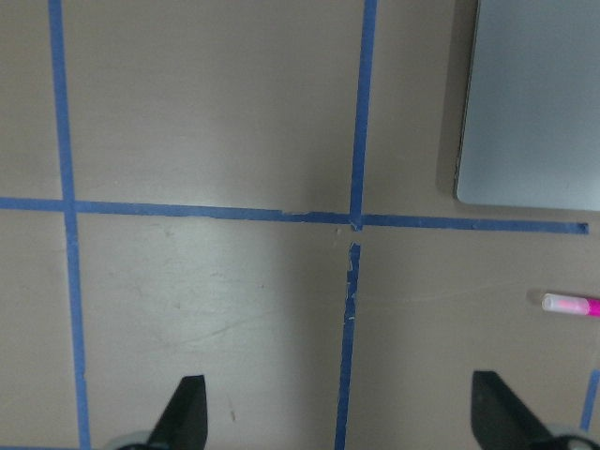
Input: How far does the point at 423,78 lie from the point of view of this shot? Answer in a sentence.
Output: From the lens, the point at 423,78 is about 354 millimeters away.
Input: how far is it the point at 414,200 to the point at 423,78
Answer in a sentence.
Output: The straight-line distance between the point at 414,200 and the point at 423,78 is 100 millimeters.
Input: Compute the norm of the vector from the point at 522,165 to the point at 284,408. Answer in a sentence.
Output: The vector from the point at 522,165 to the point at 284,408 has a length of 305 millimeters.
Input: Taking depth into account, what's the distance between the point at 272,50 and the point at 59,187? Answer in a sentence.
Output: The direct distance between the point at 272,50 and the point at 59,187 works out to 210 millimeters.
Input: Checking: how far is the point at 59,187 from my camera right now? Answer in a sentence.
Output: Measured from the camera, the point at 59,187 is 362 millimeters away.
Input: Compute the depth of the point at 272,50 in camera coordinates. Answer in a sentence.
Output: The camera depth at the point at 272,50 is 345 millimeters.
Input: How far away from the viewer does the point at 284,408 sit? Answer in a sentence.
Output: The distance from the camera to the point at 284,408 comes out to 412 millimeters.
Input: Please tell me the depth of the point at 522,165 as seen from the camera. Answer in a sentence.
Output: The point at 522,165 is at a depth of 364 millimeters.
